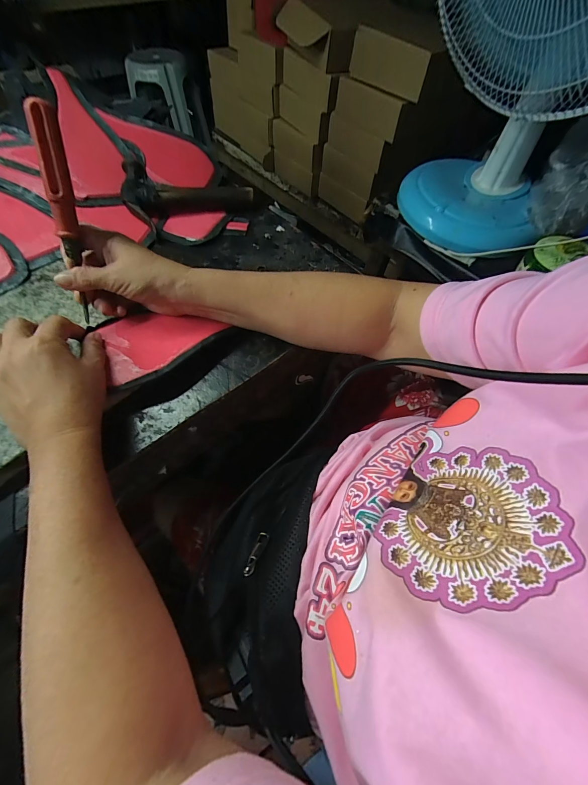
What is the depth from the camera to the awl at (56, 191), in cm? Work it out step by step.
Edges: (37, 97), (73, 266)
True span across the view ≈ 15.3 cm
Span in pixels = √((73 − 37)² + (266 − 97)²) = 173 px
Focal length ≈ 310 px
Distance from the camera = focal length × true span ÷ span in pixels = 310 × 15.3 ÷ 173 = 27.4 cm
